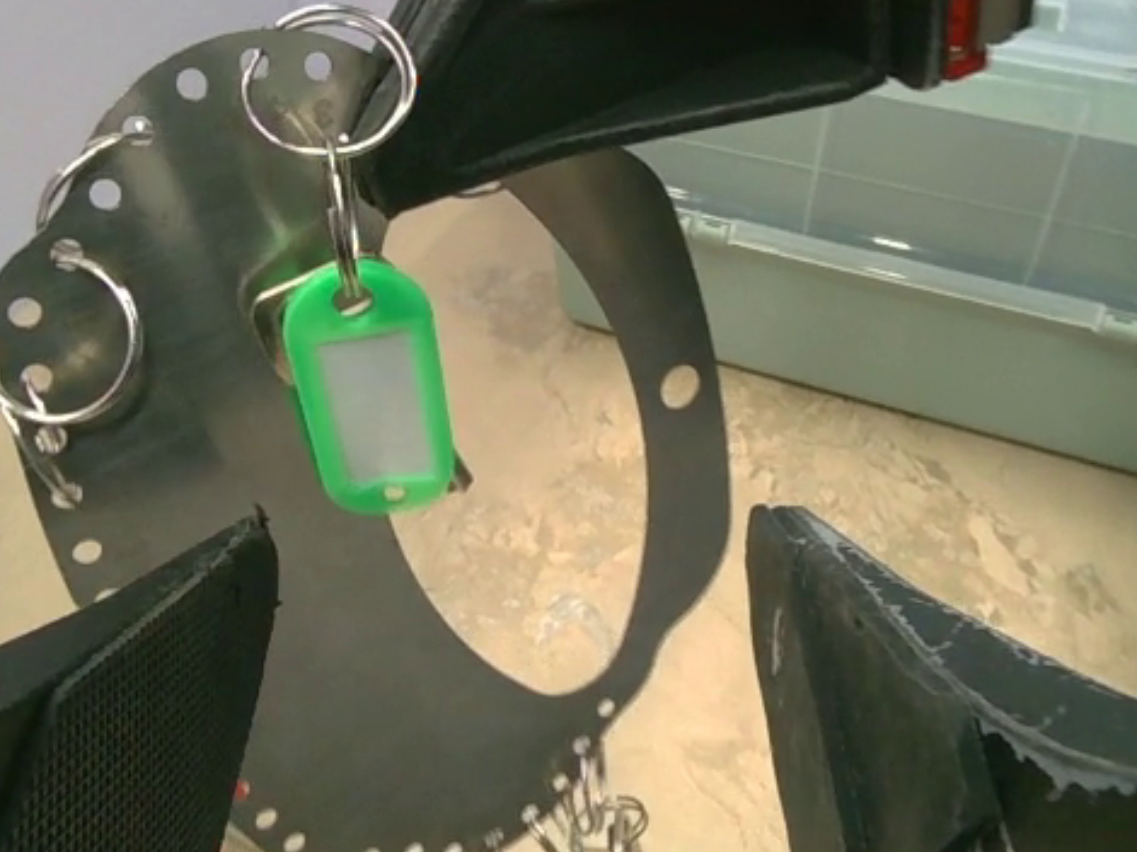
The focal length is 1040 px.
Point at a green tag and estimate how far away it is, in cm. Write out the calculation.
Position in the image: (364, 357)
Edge pixels: (299, 402), (441, 371)
Apparent size = √((441 - 299)² + (402 - 371)²) = 145 px
True size ≈ 2.1 cm
Depth = focal length · true size / apparent size = 1040 · 2.1 / 145 = 15.1 cm
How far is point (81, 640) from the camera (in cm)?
9.5
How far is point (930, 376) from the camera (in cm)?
56.8
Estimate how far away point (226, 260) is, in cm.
14.5
